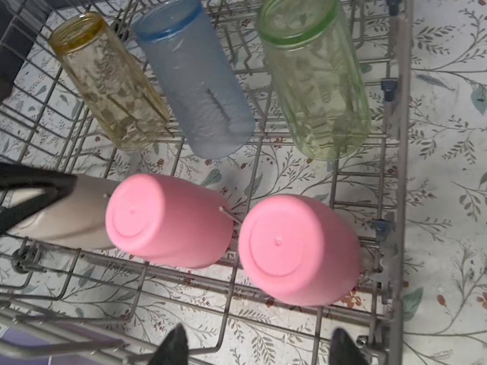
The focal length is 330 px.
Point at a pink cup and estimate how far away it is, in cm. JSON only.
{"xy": [165, 221], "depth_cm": 24.9}
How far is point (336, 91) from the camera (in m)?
0.26
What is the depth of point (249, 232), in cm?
21.4
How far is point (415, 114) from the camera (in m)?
0.36
